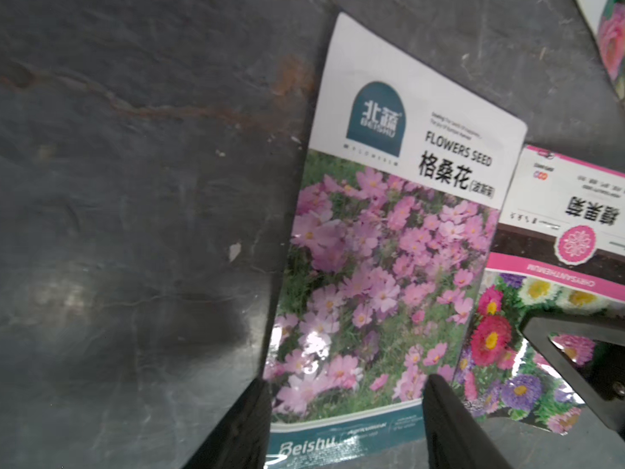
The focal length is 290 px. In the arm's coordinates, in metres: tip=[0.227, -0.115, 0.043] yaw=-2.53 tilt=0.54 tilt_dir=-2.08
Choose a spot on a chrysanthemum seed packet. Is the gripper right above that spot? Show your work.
Chrysanthemum seed packet: at (568, 234)
Going straight down, the gripper lands at: (313, 350)
Gap right in the image ~ 0.151 m
Gap up in the image ~ 0.032 m
Image right, in the arm's axes = (cos(yaw), sin(yaw)) = (cos(-2.53), sin(-2.53)) = (-0.819, -0.574)
Image up, in the arm's axes = (-sin(yaw), cos(yaw)) = (0.574, -0.819)
Move = gap right * image right + gap up * image up = 0.151 * (-0.819, -0.574) + 0.032 * (0.574, -0.819) = (-0.105, -0.113) m
New position = tip + move = (0.227, -0.115) + (-0.105, -0.113) = (0.122, -0.228) m
Distance to move = sqrt((-0.105)**2 + (-0.113)**2) = 0.154 m
Lined up (within 0.02 m)? 0.154 >= 0.02, so no
